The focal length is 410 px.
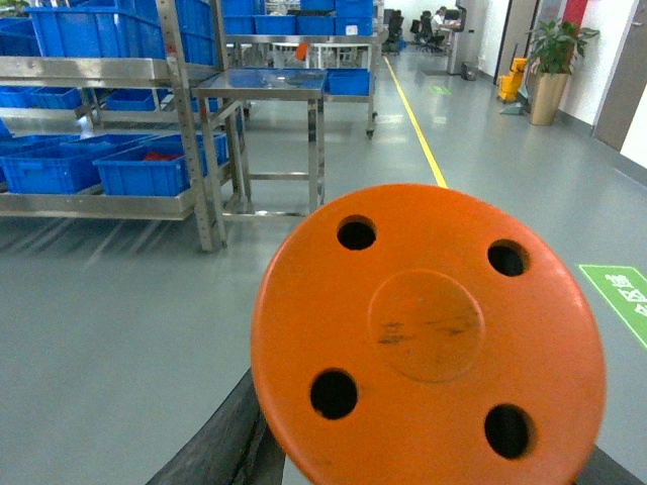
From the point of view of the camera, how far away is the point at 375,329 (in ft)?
0.26

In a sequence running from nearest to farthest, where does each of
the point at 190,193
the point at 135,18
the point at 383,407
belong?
the point at 383,407 → the point at 135,18 → the point at 190,193

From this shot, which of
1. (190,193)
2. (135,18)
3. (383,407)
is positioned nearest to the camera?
(383,407)

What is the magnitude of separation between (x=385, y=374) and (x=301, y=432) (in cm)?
1.9

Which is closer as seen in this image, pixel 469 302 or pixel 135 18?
pixel 469 302

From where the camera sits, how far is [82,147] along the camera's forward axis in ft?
7.10

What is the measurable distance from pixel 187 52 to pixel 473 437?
86.17 inches

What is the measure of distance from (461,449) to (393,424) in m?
0.01

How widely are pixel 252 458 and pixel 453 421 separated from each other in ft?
0.13

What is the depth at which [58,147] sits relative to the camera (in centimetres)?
213.8

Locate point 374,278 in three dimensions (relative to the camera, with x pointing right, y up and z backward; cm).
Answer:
(0.9, -0.6, -8.5)

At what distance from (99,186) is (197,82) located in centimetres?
67.7

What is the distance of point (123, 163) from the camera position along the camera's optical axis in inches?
67.63

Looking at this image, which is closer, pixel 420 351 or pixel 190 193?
pixel 420 351

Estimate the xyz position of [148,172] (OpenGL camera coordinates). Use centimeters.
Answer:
(-78.2, 34.0, -173.2)

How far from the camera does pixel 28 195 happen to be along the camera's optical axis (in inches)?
69.87

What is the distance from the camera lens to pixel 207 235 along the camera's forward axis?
1994mm

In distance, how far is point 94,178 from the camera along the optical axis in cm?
194.3

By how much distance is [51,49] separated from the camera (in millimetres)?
1467

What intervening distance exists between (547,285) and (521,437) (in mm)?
30

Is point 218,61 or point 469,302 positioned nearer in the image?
point 469,302

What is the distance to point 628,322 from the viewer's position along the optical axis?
5.420 ft

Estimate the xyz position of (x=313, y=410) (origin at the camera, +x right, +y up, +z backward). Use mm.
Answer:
(-3, -29, -74)
